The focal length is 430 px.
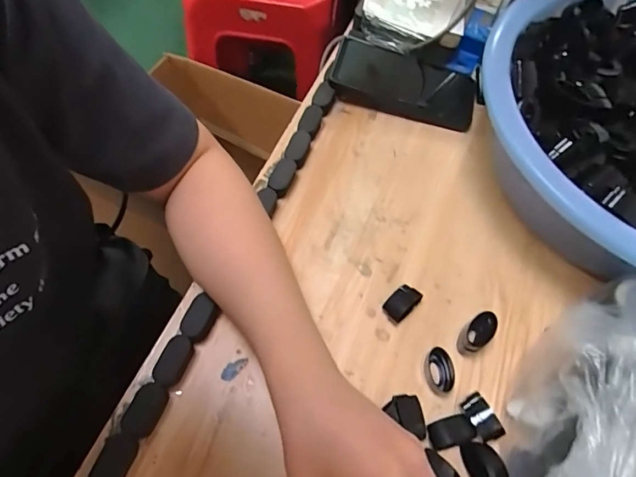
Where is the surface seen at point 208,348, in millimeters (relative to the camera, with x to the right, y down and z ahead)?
(-88, 88, 343)

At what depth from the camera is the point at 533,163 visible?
1.038 ft

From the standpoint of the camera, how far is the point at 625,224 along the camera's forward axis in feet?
0.962

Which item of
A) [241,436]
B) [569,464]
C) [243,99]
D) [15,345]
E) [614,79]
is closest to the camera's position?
[569,464]

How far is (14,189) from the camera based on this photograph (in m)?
0.241

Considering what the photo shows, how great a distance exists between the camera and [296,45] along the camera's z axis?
36.27 inches

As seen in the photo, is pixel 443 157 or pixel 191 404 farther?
pixel 443 157

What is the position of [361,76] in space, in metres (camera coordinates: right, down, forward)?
(0.048, -0.177, 0.466)

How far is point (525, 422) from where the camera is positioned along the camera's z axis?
31.6cm

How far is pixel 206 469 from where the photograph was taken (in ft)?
1.009

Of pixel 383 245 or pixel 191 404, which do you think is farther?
pixel 383 245

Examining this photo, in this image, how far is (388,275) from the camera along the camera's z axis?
1.268 feet

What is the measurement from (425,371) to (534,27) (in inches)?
13.02

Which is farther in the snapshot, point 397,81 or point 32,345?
point 397,81

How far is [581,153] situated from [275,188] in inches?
9.83

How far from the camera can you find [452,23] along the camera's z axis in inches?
19.49

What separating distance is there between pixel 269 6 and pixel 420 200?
650 millimetres

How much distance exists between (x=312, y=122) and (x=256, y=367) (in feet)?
0.808

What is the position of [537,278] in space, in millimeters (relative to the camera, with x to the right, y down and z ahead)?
(204, 37, 397)

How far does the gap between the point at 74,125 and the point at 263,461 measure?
0.259 metres

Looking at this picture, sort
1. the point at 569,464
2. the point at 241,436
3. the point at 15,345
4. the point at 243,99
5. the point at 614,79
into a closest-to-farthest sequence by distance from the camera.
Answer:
1. the point at 569,464
2. the point at 241,436
3. the point at 15,345
4. the point at 614,79
5. the point at 243,99

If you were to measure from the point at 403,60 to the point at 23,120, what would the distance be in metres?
0.397

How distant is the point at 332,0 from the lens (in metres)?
0.907
